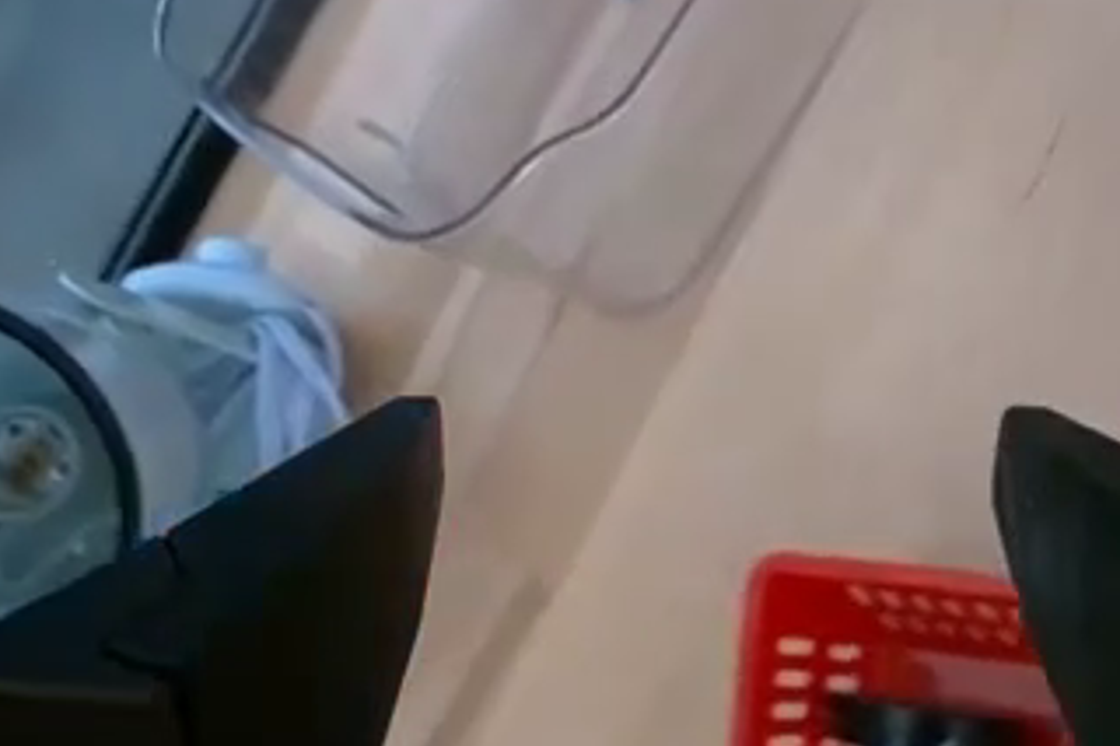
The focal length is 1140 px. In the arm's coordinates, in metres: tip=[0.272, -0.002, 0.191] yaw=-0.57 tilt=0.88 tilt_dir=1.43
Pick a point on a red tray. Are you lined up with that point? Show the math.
Red tray: at (911, 716)
Where the gripper would land if it went straight down: (1028, 640)
Offset right in the image ≈ -0.021 m
Offset up in the image ≈ -0.018 m
Image right, in the arm's axes = (cos(yaw), sin(yaw)) = (cos(-0.57), sin(-0.57)) = (0.842, -0.540)
Image up, in the arm's axes = (-sin(yaw), cos(yaw)) = (0.540, 0.842)
Move = offset right × image right + offset up × image up = -0.021 × (0.842, -0.540) + (-0.018) × (0.540, 0.842) = (-0.027, -0.004) m
Target = tip + move = (0.272, -0.002) + (-0.027, -0.004) = (0.245, -0.006) m
Length of the move = √((-0.027)² + (-0.004)²) = 0.027 m
Lined up (within 0.02 m)? 0.027 ≥ 0.02, so no
